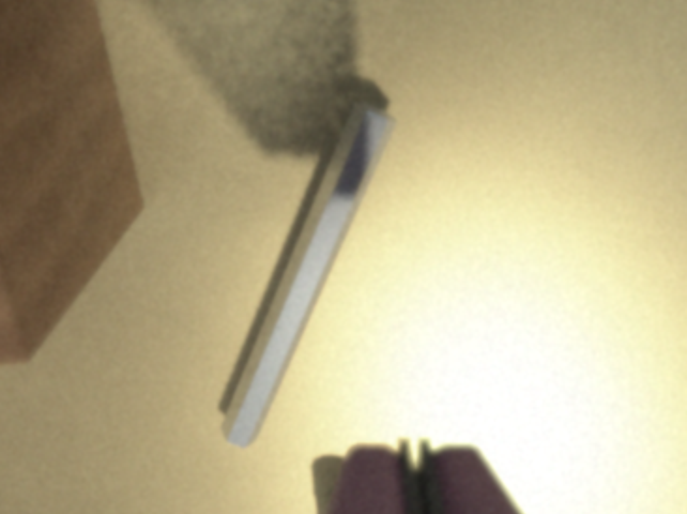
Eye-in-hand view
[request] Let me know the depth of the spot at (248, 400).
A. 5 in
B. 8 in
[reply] A
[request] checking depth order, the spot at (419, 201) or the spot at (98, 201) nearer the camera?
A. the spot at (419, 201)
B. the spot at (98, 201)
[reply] B
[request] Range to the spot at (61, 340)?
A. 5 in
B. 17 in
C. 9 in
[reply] A
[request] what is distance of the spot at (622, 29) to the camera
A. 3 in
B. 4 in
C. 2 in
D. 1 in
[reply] B
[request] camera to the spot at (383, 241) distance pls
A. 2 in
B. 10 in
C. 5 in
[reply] C
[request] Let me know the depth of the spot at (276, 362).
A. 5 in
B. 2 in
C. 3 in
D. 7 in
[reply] A
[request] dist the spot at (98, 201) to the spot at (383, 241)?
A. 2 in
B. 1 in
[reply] A
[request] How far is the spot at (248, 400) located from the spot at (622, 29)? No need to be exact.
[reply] 3 in
